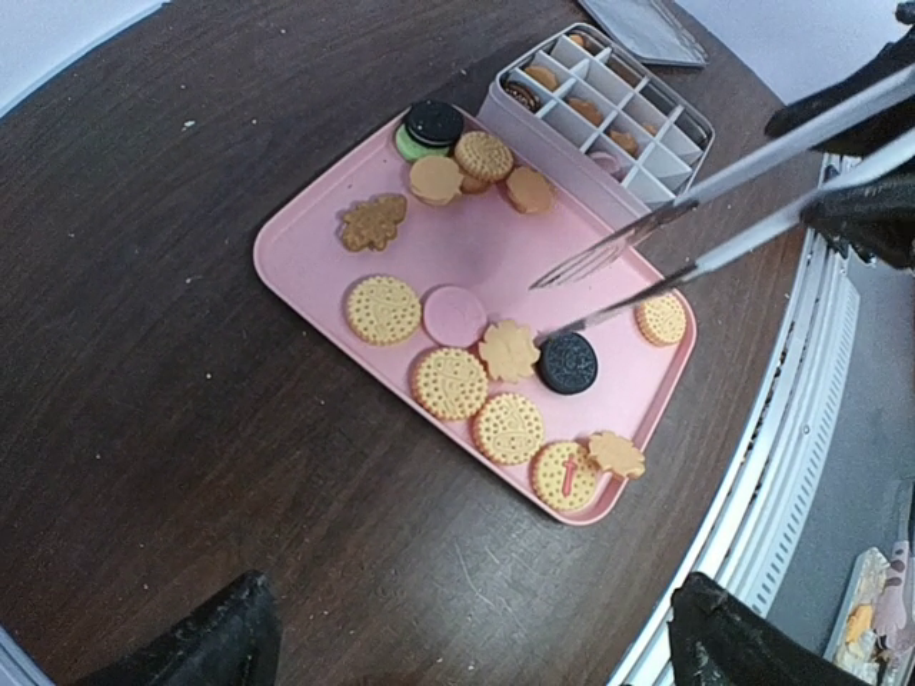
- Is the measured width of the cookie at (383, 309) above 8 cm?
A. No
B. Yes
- A. No
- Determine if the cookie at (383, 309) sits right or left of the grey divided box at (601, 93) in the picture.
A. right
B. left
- B. left
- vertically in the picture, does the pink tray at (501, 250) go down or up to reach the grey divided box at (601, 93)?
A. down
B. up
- B. up
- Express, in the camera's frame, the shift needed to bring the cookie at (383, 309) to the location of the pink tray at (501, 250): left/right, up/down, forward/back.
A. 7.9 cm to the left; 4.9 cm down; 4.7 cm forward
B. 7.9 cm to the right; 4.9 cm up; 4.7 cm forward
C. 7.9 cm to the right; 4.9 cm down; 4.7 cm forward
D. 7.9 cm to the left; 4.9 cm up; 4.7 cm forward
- B. 7.9 cm to the right; 4.9 cm up; 4.7 cm forward
